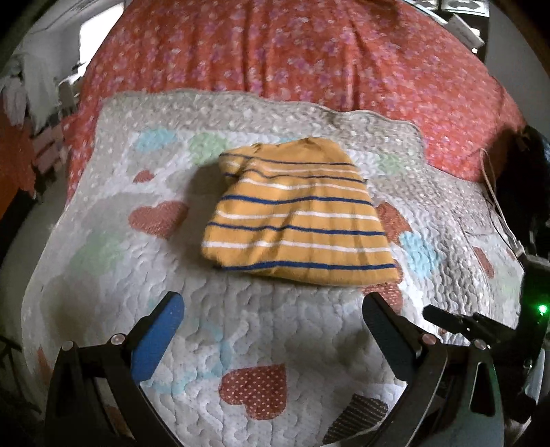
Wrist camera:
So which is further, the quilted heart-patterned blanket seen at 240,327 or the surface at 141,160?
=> The surface at 141,160 is the farther one.
